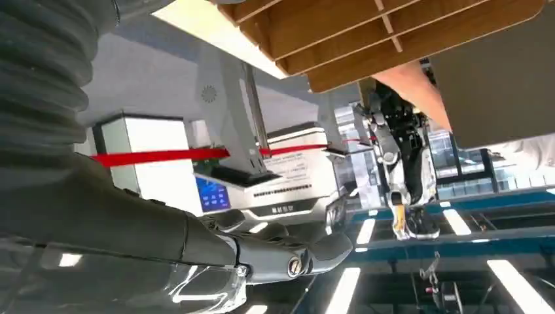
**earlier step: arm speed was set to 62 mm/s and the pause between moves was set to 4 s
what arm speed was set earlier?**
the arm speed was set to 62 mm/s.

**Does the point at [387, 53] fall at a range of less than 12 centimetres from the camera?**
No.

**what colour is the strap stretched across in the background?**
red

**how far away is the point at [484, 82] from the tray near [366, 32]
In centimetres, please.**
Looks like 17.0 centimetres.

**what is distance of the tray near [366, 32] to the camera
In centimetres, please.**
The camera is 24.4 centimetres from the tray near [366, 32].

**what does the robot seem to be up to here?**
not clear, maybe handling something slatted

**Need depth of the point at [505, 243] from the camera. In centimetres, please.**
About 366.2 centimetres.

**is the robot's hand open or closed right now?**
looks mostly open

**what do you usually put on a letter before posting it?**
a stamp

